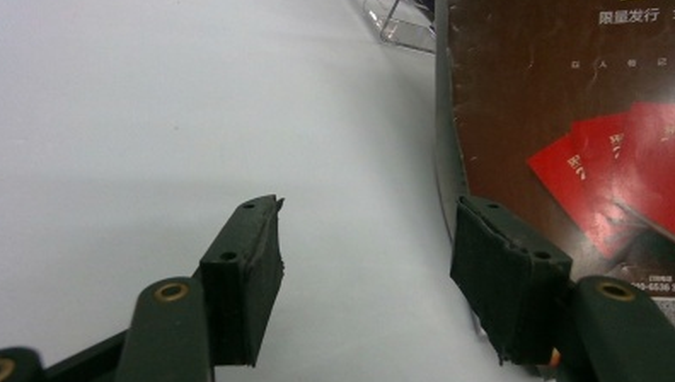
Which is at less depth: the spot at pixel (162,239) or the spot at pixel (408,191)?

spot at pixel (162,239)

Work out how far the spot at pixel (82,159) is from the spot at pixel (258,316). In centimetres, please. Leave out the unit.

10

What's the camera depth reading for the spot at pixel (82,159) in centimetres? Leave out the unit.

14

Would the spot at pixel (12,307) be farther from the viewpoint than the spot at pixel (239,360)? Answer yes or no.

yes

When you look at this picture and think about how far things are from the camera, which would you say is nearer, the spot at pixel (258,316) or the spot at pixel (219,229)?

spot at pixel (258,316)

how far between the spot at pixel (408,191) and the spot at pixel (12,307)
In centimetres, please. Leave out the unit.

16

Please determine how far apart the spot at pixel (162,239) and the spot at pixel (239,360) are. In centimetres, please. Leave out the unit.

7

